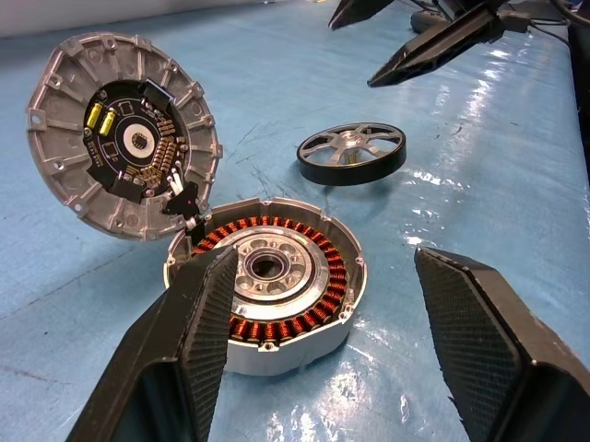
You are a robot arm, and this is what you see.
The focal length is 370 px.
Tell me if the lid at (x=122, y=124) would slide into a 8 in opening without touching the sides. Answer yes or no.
yes
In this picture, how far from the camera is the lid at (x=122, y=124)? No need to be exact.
0.16 m
